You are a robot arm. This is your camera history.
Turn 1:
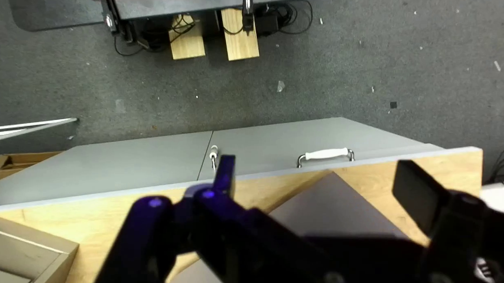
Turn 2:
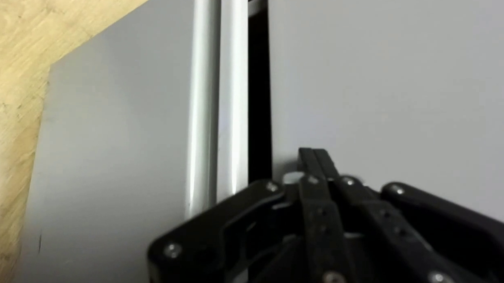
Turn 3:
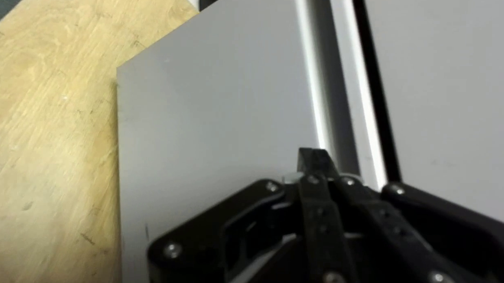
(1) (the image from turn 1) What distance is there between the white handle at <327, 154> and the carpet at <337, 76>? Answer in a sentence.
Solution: The distance separating the white handle at <327, 154> and the carpet at <337, 76> is roughly 3.4 feet.
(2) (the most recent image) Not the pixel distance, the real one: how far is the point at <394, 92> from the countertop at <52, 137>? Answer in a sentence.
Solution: The segment joining the point at <394, 92> and the countertop at <52, 137> has a length of 1.2 feet.
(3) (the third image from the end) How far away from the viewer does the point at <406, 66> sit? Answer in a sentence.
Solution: The image puts the point at <406, 66> at a depth of 5.2 feet.
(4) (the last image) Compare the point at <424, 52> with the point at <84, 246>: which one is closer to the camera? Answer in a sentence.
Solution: The point at <424, 52> and the point at <84, 246> differ in depth, and the closer of them is the point at <424, 52>.
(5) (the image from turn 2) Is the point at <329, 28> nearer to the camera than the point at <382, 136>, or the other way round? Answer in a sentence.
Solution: The nearer to the camera, of the point at <382, 136> and the point at <329, 28>, is the point at <382, 136>.
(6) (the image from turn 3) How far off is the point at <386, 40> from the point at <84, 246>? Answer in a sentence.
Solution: The distance from the point at <84, 246> to the point at <386, 40> is 1.2 feet.
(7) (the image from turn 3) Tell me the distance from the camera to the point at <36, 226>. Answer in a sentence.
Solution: From where the picture was taken, the point at <36, 226> is about 1.0 feet away.
